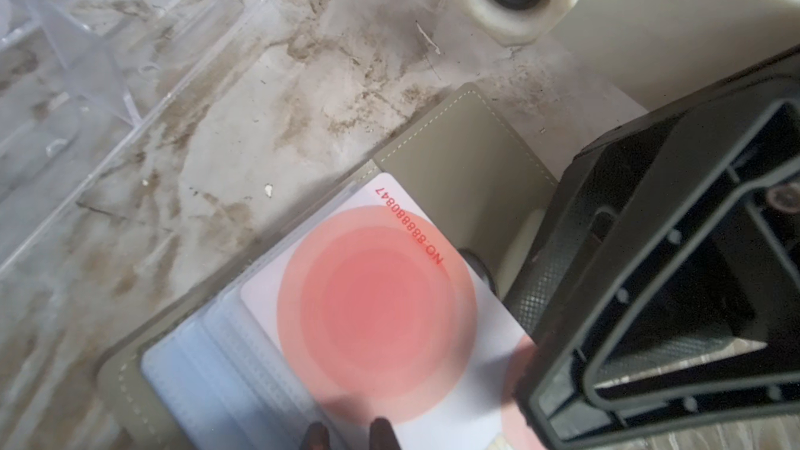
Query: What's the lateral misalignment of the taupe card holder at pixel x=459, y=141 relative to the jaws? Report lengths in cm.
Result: 4.6 cm right
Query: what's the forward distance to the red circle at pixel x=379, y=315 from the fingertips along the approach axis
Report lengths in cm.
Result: 2.1 cm
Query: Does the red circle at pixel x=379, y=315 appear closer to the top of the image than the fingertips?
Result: yes
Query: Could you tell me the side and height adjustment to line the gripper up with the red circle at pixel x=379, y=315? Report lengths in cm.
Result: 0.8 cm right, then 1.8 cm up
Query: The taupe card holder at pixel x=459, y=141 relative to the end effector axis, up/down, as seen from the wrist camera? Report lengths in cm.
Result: 3.8 cm up
